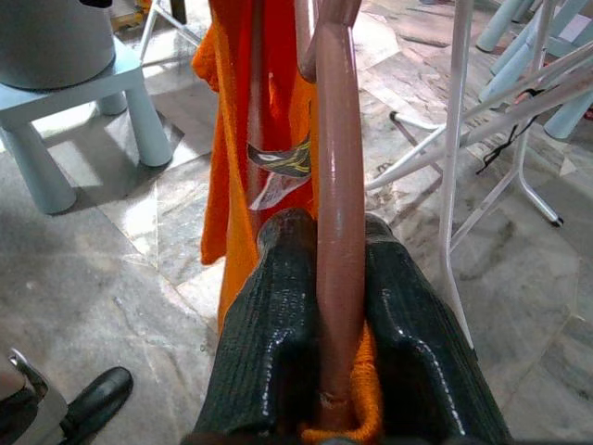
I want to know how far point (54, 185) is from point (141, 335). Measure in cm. 40.3 centimetres.
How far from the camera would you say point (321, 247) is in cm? 6.4 centimetres.
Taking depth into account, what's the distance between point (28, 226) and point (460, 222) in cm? 110.3 centimetres.
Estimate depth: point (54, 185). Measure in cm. 85.8 centimetres.
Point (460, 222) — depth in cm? 105.7 centimetres.
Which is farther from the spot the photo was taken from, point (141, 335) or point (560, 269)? Point (560, 269).
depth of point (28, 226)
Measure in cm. 87.5 centimetres.
